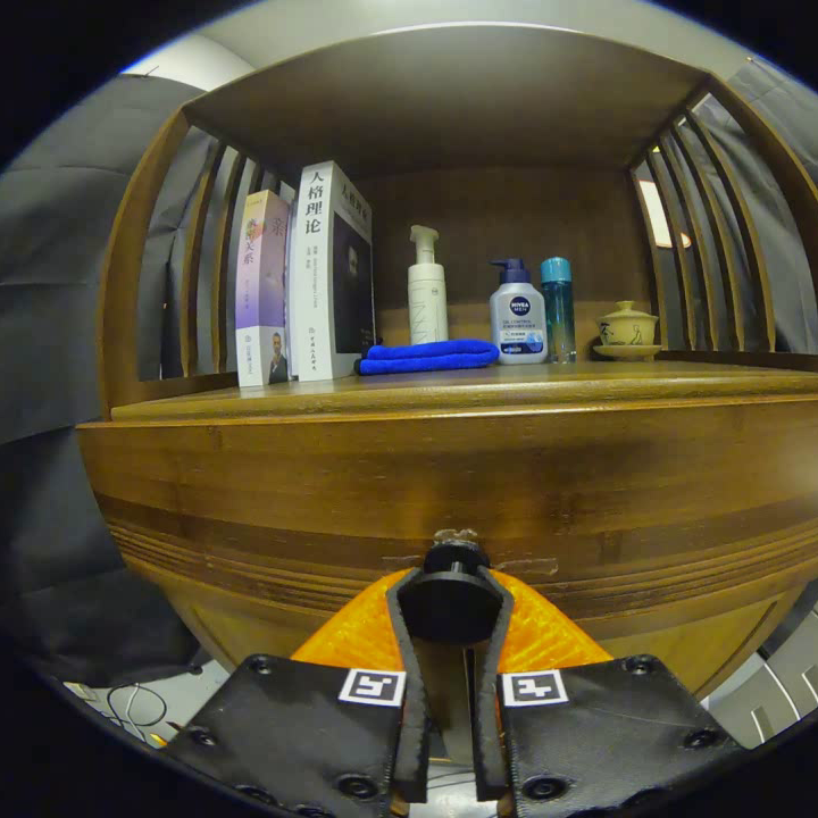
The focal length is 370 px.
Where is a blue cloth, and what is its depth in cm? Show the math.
Pixel: (467, 353)
Edge pixels: (360, 361), (498, 351)
Apparent span = √((498 − 360)² + (361 − 351)²) = 138 px
True span ≈ 13.4 cm
Distance from the camera = focal length × true span ÷ apparent span = 370 × 13.4 ÷ 138 = 35.9 cm
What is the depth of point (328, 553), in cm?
17.5
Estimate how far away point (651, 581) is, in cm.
16.3
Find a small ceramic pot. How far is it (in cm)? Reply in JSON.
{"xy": [628, 327], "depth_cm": 39.1}
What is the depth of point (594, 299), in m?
0.477
